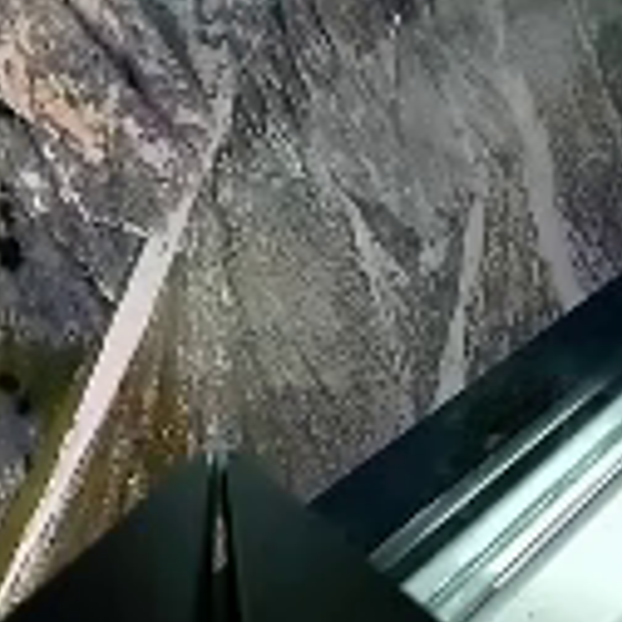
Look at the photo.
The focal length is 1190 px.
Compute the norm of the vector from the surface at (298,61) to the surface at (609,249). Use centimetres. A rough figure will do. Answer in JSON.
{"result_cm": 20}
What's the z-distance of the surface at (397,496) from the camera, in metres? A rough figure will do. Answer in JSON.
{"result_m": 0.50}
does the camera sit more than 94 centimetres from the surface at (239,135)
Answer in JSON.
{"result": false}
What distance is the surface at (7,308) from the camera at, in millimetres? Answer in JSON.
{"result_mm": 431}
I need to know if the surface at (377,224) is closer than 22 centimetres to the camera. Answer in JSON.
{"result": false}
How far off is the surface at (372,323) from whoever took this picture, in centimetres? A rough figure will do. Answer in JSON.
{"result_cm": 52}
